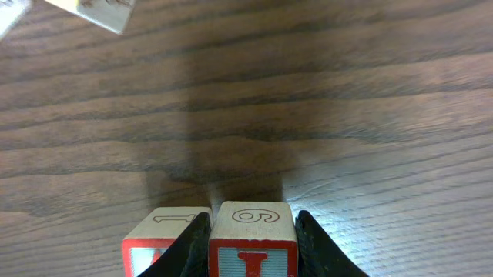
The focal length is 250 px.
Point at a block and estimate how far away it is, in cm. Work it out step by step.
Location: (252, 239)
Opposite edges: (209, 239), (296, 239)
Size in the image = 296 - 209 = 87 px
True size ≈ 2.7 cm
Distance = focal length * true size / size in the image = 250 * 2.7 / 87 = 7.8 cm
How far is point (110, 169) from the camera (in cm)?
12.4
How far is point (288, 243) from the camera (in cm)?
7.8
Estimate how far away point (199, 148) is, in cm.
11.9
